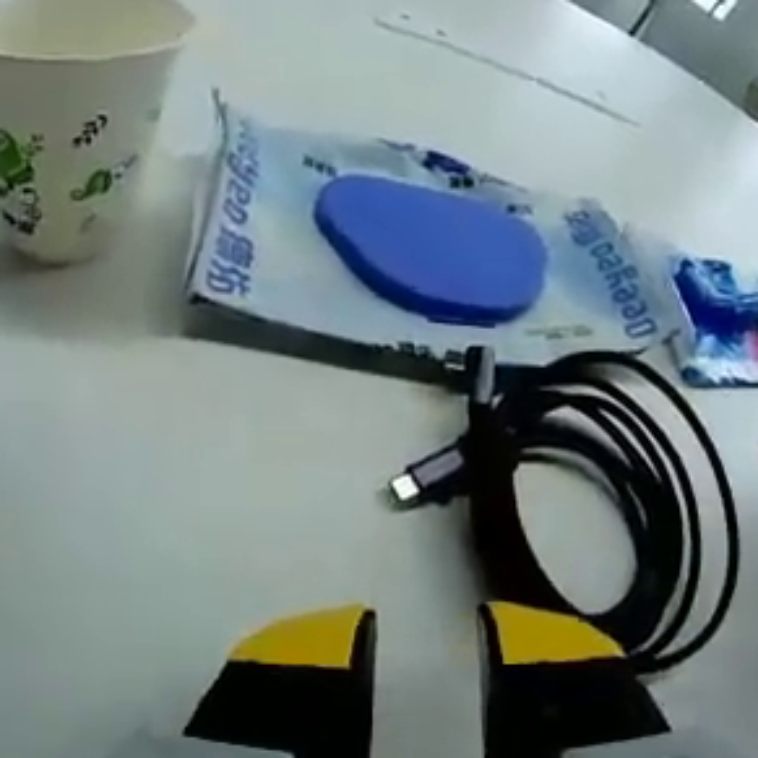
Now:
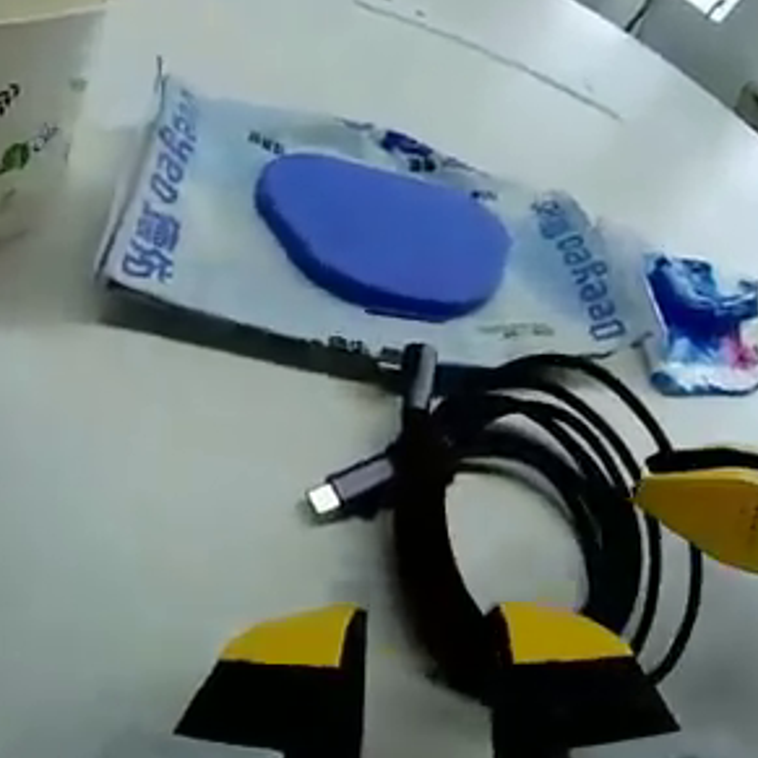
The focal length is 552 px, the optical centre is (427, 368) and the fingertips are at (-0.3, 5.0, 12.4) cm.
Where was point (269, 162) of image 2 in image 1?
[325, 184]
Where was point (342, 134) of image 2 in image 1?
[387, 155]
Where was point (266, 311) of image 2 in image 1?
[338, 321]
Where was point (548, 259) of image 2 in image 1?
[582, 265]
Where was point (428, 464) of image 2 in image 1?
[493, 455]
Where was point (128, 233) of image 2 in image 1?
[209, 252]
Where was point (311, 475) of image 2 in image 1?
[390, 466]
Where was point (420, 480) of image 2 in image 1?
[487, 469]
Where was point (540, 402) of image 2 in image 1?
[588, 396]
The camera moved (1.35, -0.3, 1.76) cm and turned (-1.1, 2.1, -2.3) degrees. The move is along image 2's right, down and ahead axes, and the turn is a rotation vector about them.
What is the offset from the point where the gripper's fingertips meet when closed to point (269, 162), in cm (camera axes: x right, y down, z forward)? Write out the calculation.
Match in image 1: (325, 184)
Lens distortion: too large to triangulate
Depth by eye ≈ 19.2 cm
Right of the camera ≈ -6.0 cm
Down from the camera ≈ -7.7 cm
Offset = (right, down, depth) - fingertips = (-6.0, -7.7, 19.2) - (-0.3, 5.0, 12.4) = (-5.7, -12.7, 6.8) cm
Between the fingers? no
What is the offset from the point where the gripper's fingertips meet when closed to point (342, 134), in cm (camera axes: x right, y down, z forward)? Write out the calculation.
Match in image 1: (387, 155)
Lens distortion: too large to triangulate
Depth by eye ≈ 22.7 cm
Right of the camera ≈ -3.8 cm
Down from the camera ≈ -10.4 cm
Offset = (right, down, depth) - fingertips = (-3.8, -10.4, 22.7) - (-0.3, 5.0, 12.4) = (-3.5, -15.4, 10.3) cm
Between the fingers? no
